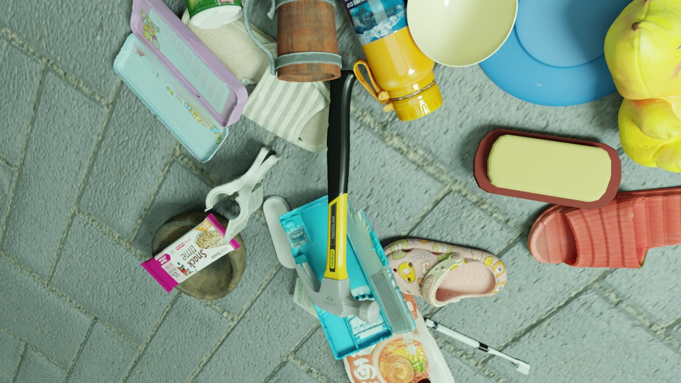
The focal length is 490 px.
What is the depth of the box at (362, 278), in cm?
70.4
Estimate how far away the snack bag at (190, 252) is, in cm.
79.3
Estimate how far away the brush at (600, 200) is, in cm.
61.1
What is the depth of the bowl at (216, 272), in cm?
83.9
